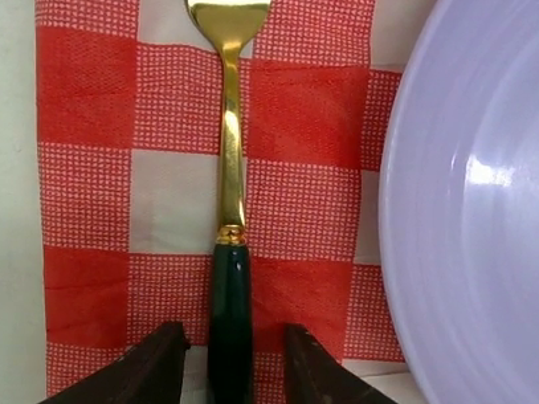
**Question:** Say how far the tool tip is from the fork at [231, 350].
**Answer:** roughly 0.010 meters

